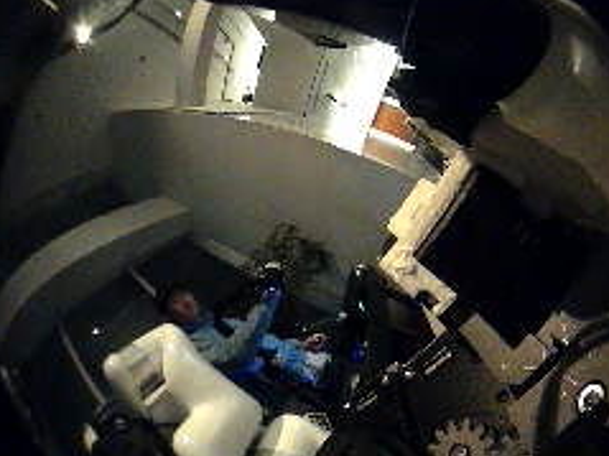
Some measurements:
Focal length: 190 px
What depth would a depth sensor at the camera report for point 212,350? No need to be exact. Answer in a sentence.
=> The distance from the camera to point 212,350 is 0.8 metres.
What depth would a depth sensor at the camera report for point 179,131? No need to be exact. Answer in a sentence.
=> The distance from the camera to point 179,131 is 2.4 metres.
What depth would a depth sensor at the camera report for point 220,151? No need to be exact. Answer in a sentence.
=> The distance from the camera to point 220,151 is 2.2 metres.
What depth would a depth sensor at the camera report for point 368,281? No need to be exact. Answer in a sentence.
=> The distance from the camera to point 368,281 is 0.9 metres.
